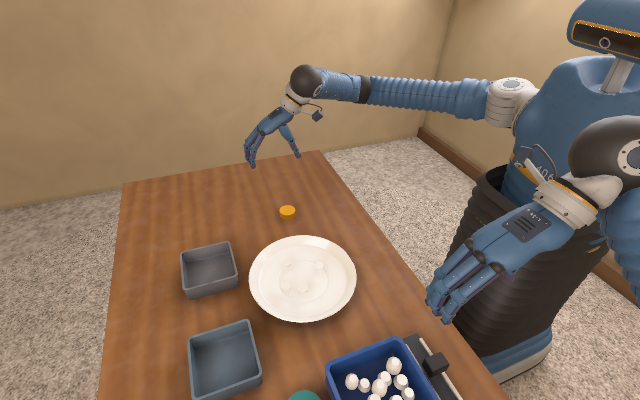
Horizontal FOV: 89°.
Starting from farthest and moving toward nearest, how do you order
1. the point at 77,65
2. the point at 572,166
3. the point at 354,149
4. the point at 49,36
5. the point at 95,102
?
1. the point at 354,149
2. the point at 95,102
3. the point at 77,65
4. the point at 49,36
5. the point at 572,166

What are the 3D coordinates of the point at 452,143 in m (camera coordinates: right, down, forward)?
(1.124, -0.479, 2.751)

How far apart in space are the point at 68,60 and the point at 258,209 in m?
1.634

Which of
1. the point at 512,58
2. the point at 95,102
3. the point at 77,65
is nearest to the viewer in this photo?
the point at 77,65

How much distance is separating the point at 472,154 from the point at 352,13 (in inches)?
54.76

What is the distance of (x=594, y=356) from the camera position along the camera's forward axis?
1.485 meters

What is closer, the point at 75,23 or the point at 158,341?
the point at 158,341

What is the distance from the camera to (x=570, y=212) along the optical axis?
0.355 meters

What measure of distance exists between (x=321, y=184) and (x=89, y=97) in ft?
5.538

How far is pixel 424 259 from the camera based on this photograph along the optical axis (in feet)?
6.264

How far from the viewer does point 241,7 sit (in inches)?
76.74

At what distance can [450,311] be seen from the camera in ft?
1.322

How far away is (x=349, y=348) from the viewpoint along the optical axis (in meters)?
0.682

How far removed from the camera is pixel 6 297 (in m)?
1.627

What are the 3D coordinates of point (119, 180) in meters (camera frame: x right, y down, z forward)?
(-1.421, -0.138, 2.299)

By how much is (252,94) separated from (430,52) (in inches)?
58.24

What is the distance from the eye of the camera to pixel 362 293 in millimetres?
790

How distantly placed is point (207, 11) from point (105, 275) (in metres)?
1.597

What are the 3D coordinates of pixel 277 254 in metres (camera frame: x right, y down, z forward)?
(-0.112, 0.144, 0.859)

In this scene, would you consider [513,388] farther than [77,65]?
No

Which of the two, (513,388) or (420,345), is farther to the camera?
(513,388)

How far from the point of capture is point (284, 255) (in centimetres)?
85.9

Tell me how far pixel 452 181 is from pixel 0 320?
111.64 inches
